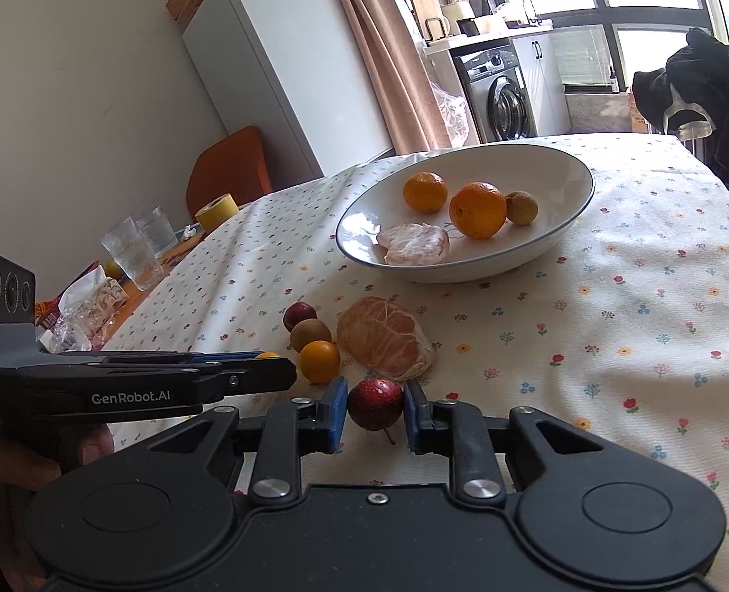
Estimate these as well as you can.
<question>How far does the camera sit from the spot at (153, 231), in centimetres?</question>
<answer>Depth: 69.8 cm.</answer>
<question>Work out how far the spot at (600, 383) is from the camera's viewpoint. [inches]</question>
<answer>5.4 in, roughly.</answer>
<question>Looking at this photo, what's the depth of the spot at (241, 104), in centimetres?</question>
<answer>Depth: 111.8 cm.</answer>
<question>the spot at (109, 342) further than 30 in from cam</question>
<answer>no</answer>
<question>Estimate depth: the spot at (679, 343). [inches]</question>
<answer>5.0 in or so.</answer>
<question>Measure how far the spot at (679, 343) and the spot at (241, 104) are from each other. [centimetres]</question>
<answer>I'd say 137.1 cm.</answer>
